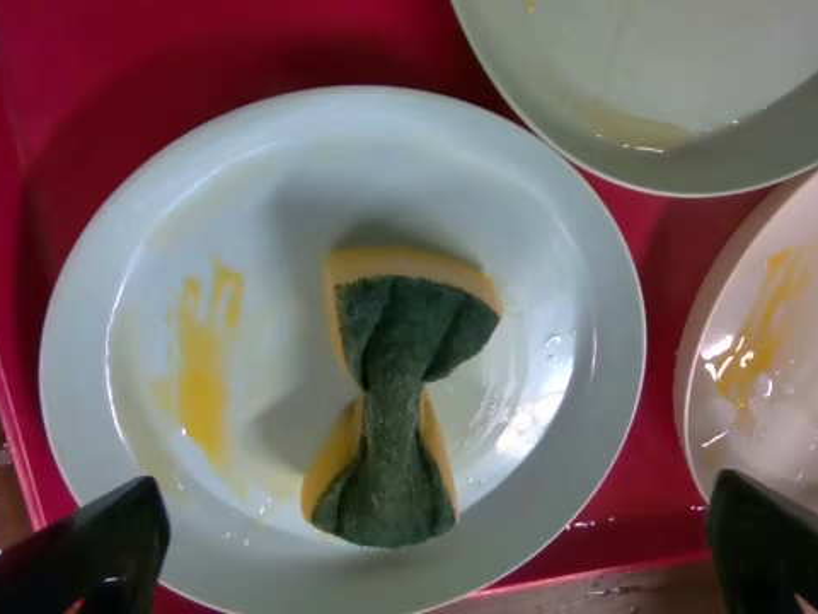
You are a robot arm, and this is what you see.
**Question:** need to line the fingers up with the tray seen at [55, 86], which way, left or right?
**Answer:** left

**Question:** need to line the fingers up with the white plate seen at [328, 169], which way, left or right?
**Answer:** left

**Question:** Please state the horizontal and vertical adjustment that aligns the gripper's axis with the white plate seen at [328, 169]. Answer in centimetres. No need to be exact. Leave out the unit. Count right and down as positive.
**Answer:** -3, -4

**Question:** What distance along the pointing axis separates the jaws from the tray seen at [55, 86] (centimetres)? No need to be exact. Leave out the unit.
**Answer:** 9

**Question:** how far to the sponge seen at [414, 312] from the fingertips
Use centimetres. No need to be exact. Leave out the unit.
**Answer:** 7

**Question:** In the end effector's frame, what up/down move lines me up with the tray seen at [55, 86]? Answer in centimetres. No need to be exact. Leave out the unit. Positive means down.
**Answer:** -6

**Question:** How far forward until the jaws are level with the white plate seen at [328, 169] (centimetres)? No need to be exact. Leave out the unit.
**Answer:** 10

